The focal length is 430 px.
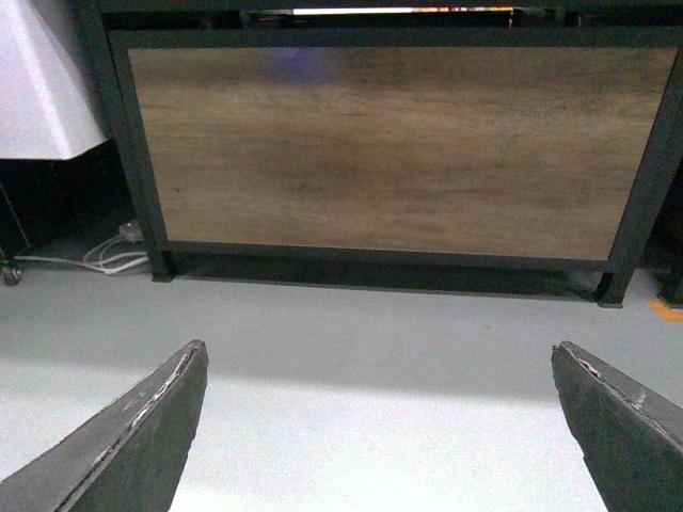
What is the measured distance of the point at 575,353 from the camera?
0.302ft

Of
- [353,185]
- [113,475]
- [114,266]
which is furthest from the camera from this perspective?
[114,266]

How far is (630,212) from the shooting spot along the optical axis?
0.851 m

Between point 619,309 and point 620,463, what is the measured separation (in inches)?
40.67

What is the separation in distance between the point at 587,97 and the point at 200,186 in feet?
2.537

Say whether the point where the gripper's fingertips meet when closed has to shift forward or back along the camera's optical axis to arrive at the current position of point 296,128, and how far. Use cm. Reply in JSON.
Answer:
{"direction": "forward", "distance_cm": 72.6}

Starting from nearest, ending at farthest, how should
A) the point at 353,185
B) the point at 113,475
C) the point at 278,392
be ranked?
the point at 113,475 < the point at 278,392 < the point at 353,185

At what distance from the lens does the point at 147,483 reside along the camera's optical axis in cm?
7.5

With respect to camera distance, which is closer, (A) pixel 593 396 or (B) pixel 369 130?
(A) pixel 593 396

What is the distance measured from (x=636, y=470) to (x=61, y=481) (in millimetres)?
94

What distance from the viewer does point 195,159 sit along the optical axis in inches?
34.77

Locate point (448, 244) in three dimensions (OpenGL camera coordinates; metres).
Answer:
(0.233, 0.036, -0.928)

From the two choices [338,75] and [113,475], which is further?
[338,75]

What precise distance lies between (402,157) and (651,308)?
0.661 m

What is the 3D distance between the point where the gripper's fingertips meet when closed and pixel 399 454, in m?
0.618

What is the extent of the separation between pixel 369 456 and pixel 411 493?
0.082 meters

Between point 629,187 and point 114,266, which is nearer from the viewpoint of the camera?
point 629,187

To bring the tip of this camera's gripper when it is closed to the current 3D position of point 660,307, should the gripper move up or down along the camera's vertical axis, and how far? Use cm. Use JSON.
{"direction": "down", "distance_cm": 8.1}

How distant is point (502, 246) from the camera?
36.12 inches

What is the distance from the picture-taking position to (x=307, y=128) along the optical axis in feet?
2.705

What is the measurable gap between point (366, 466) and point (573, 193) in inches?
25.47

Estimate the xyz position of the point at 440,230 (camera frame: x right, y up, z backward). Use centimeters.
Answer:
(21.1, 6.5, -91.2)

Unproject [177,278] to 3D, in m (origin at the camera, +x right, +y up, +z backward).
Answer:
(-0.408, -0.044, -1.056)

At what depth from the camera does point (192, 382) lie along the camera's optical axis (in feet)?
0.297

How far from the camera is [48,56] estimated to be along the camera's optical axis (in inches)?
31.02

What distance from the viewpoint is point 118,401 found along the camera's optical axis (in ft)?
0.246

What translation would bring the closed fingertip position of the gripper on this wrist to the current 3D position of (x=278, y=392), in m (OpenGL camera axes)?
(-0.122, -0.212, -0.660)
